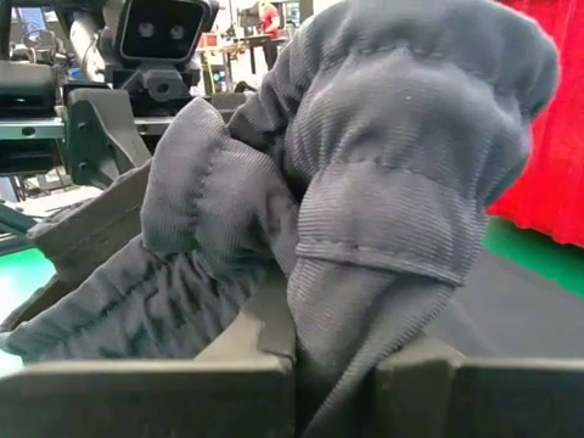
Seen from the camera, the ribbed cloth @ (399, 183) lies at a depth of 0.071 meters.
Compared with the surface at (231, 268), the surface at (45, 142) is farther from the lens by 0.101 meters.
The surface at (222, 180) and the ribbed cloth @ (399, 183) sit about 0.042 meters from each other.
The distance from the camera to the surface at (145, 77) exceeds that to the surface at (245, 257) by 0.127 meters.
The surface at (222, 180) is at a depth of 0.093 meters.
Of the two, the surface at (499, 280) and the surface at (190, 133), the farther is the surface at (499, 280).
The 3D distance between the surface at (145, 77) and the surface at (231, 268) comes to 0.172 meters.
